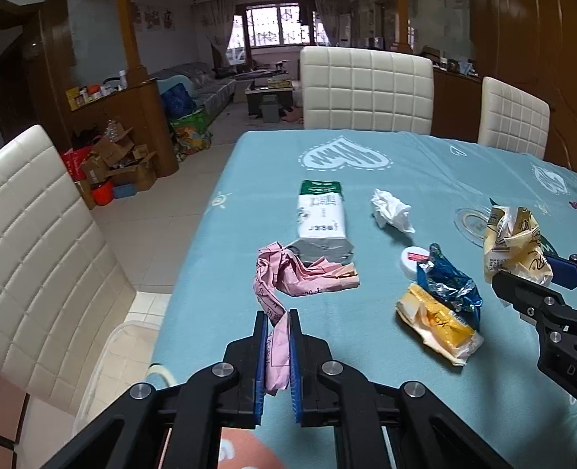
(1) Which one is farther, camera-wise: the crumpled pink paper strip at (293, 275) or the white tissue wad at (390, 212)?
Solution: The white tissue wad
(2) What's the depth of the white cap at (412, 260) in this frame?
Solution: About 24.8 centimeters
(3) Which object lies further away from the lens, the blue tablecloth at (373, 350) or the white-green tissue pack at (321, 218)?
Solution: The white-green tissue pack
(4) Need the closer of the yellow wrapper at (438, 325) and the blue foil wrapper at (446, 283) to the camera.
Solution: The yellow wrapper
